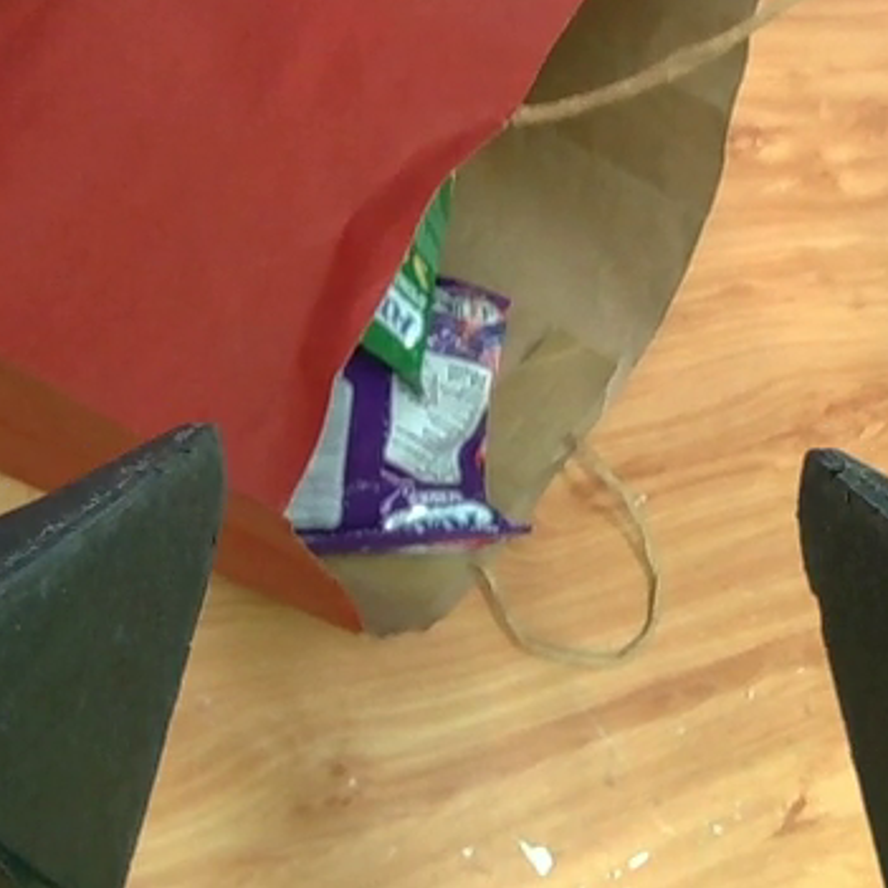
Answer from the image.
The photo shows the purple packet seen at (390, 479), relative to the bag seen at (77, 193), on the right.
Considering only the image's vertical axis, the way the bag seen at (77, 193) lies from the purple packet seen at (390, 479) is up.
